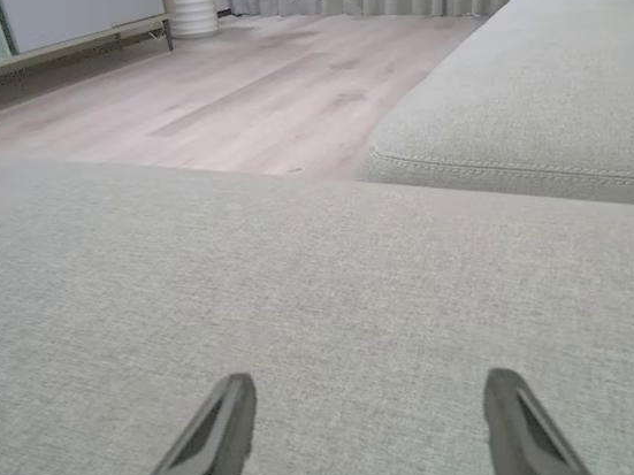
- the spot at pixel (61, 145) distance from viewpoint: 1808 millimeters
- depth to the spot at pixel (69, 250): 278 millimeters
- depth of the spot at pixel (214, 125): 1850 millimeters
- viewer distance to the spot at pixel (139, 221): 307 millimeters
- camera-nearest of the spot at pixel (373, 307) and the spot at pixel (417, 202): the spot at pixel (373, 307)
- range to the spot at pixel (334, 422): 157 millimeters
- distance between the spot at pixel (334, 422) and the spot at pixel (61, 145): 1844 millimeters
